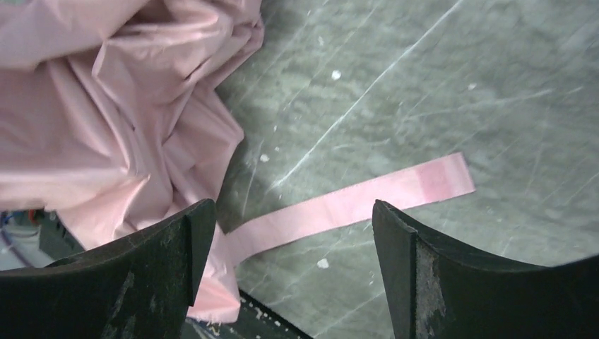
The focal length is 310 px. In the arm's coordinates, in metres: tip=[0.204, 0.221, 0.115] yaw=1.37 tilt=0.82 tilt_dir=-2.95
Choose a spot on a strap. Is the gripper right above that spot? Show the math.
Strap: at (353, 205)
Spot straight below the gripper: (349, 175)
Error right in the image ≈ 0.004 m
Error up in the image ≈ -0.025 m
Image right, in the arm's axes = (cos(yaw), sin(yaw)) = (cos(1.37), sin(1.37)) = (0.199, 0.980)
Image up, in the arm's axes = (-sin(yaw), cos(yaw)) = (-0.980, 0.199)
Move = error right × image right + error up × image up = 0.004 × (0.199, 0.980) + (-0.025) × (-0.980, 0.199) = (0.025, -0.001) m
Target = tip + move = (0.204, 0.221) + (0.025, -0.001) = (0.229, 0.220) m
Length of the move = √(0.025² + (-0.001)²) = 0.025 m
Lined up (within 0.02 m)? 0.025 ≥ 0.02, so no
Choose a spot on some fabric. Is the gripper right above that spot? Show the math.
Fabric: at (106, 120)
Spot straight below the gripper: (349, 175)
Error right in the image ≈ -0.153 m
Error up in the image ≈ 0.043 m
Image right, in the arm's axes = (cos(yaw), sin(yaw)) = (cos(1.37), sin(1.37)) = (0.199, 0.980)
Image up, in the arm's axes = (-sin(yaw), cos(yaw)) = (-0.980, 0.199)
Move = error right × image right + error up × image up = -0.153 × (0.199, 0.980) + 0.043 × (-0.980, 0.199) = (-0.073, -0.141) m
Target = tip + move = (0.204, 0.221) + (-0.073, -0.141) = (0.131, 0.080) m
Length of the move = √((-0.073)² + (-0.141)²) = 0.159 m
Lined up (within 0.02 m)? 0.159 ≥ 0.02, so no
